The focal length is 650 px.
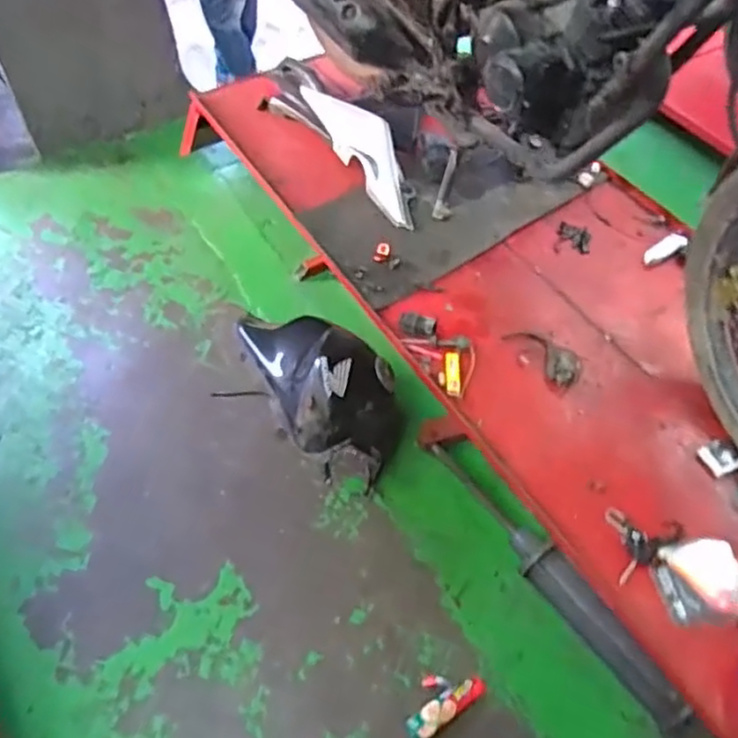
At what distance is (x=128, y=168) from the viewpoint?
2296 millimetres

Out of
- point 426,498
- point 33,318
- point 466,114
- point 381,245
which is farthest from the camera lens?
point 33,318

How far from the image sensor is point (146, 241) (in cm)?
212.3

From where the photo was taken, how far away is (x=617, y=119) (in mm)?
1039

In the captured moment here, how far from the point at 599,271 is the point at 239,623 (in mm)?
1083

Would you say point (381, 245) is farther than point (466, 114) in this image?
Yes

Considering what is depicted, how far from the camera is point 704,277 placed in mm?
1087

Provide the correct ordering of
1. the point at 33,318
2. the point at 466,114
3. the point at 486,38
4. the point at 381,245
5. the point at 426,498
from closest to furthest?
the point at 486,38
the point at 466,114
the point at 381,245
the point at 426,498
the point at 33,318

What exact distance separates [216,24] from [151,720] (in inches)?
83.14

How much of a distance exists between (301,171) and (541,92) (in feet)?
2.23

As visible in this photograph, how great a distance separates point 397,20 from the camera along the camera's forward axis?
122.9 centimetres

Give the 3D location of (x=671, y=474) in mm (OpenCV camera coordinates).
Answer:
(509, 177, 1091)

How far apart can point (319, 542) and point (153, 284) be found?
0.98m

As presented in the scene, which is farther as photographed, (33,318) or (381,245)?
(33,318)

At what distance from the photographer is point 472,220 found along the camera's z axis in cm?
145.5

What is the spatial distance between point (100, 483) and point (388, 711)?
33.80 inches

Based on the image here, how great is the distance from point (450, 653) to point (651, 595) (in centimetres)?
55.8

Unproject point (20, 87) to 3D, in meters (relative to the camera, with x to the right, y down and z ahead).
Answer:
(-1.077, -0.870, 2.053)

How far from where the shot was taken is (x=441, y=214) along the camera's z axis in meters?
1.46

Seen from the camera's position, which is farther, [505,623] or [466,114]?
[505,623]

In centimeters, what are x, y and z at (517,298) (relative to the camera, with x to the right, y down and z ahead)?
(29.8, -14.1, 131.1)

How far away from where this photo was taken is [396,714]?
4.313ft

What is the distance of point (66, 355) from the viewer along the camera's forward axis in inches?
71.48
